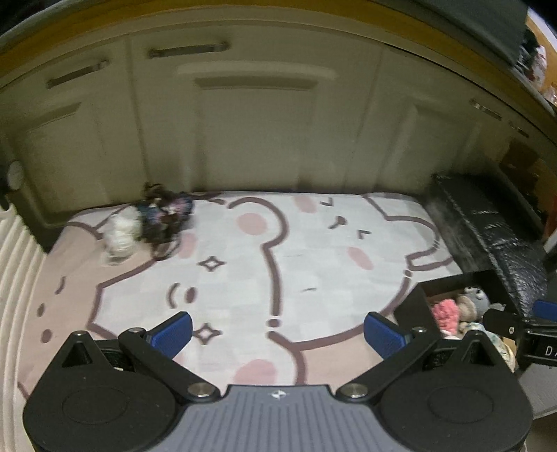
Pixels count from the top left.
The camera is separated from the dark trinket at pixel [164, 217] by 34.3 cm.
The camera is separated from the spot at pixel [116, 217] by 32.2 cm.
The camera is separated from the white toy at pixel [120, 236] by 31.9 cm.
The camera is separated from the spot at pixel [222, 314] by 30.3 cm.
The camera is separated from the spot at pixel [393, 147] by 41.4 cm.
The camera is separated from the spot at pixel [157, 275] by 32.6 cm.
